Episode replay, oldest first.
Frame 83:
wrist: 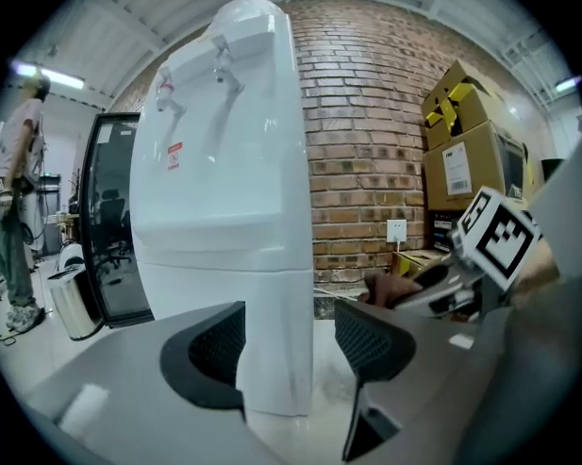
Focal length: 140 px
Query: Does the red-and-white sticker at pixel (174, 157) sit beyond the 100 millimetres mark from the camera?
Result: yes
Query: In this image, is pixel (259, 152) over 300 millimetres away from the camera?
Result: no
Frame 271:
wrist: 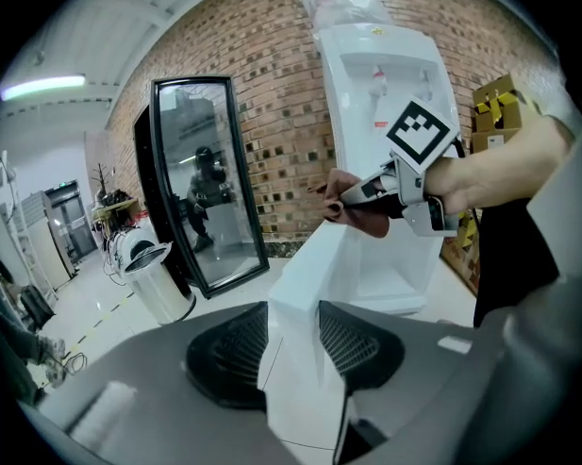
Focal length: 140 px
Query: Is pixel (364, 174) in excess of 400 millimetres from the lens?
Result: no
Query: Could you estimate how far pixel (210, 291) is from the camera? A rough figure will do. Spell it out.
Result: six hundred ten millimetres
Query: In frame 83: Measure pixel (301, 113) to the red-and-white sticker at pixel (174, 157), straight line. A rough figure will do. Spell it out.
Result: two hundred millimetres
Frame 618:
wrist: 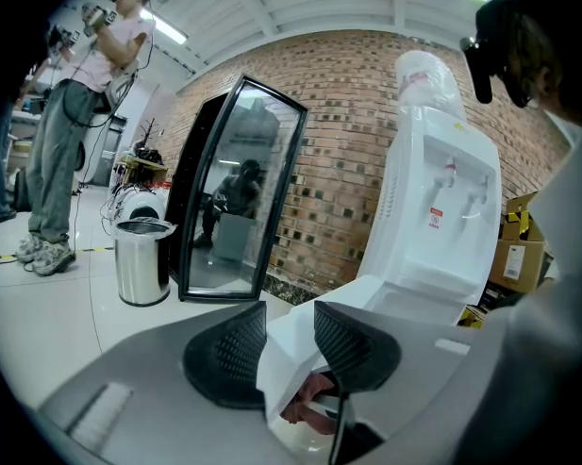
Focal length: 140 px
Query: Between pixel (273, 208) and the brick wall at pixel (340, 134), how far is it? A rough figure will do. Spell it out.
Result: five hundred fifty-four millimetres
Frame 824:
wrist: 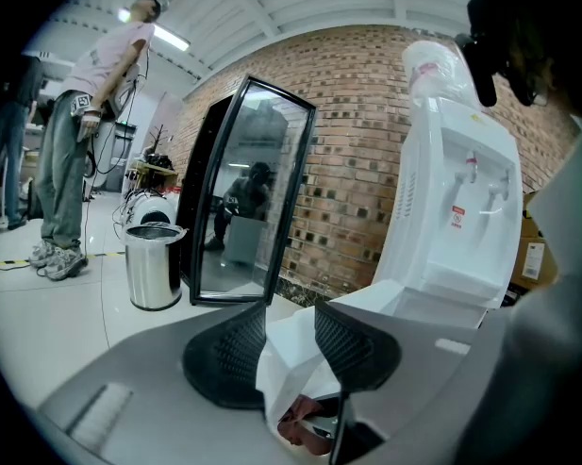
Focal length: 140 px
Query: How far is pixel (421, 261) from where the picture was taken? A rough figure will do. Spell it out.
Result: two hundred six millimetres
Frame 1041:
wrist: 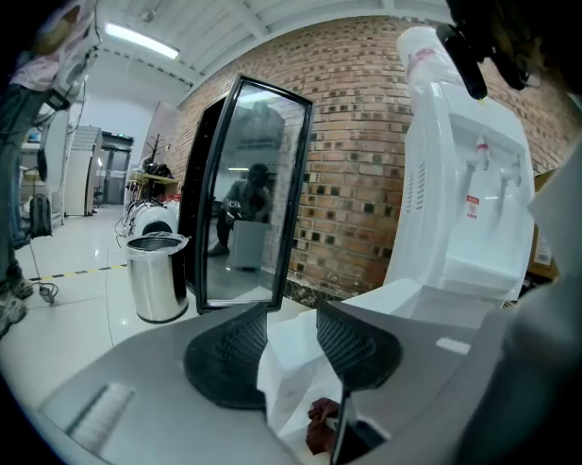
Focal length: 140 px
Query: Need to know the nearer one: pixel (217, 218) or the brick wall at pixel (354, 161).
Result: pixel (217, 218)
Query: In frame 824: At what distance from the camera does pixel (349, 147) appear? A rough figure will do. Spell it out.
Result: six hundred thirty-five millimetres
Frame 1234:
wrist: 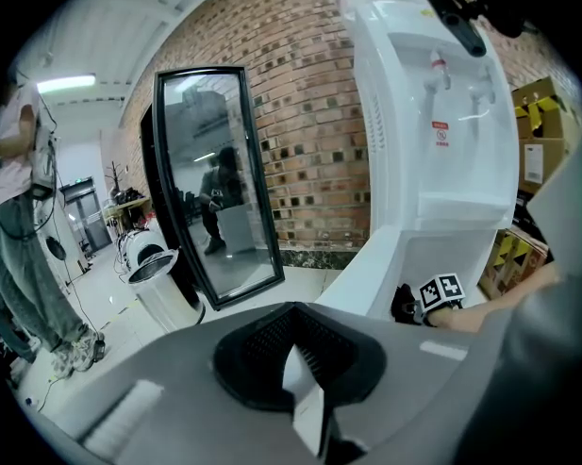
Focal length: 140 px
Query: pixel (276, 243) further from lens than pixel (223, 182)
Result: yes
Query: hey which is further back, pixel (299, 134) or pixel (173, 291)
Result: pixel (299, 134)
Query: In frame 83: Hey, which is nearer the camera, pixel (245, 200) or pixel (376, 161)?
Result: pixel (245, 200)
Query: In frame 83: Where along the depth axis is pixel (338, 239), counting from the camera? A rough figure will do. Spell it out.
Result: five hundred twenty-eight millimetres
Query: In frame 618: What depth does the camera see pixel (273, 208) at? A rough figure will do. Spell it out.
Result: six hundred thirty-one millimetres
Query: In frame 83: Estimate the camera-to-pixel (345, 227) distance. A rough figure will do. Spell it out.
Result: five hundred eighteen millimetres
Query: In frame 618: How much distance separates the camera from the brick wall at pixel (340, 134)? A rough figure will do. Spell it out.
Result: six hundred sixty-eight millimetres
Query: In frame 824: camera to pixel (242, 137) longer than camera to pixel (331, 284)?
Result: no
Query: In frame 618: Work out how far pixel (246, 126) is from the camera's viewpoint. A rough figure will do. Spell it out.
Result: five hundred two millimetres
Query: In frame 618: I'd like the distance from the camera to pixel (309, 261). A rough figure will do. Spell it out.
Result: seven hundred forty-one millimetres
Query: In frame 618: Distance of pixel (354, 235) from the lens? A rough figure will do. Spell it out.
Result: six hundred fifty-five millimetres
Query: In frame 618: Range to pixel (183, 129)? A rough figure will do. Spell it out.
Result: one thousand three hundred two millimetres
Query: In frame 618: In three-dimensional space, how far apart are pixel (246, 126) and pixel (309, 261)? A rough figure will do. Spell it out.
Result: seven hundred six millimetres
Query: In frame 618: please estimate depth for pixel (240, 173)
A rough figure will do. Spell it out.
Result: five hundred forty-three millimetres
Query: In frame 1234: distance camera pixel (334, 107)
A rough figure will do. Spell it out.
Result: four hundred fifty-eight millimetres
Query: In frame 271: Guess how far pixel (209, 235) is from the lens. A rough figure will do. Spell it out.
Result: six hundred millimetres
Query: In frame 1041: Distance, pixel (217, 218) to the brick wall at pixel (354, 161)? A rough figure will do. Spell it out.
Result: six hundred fifty-two millimetres
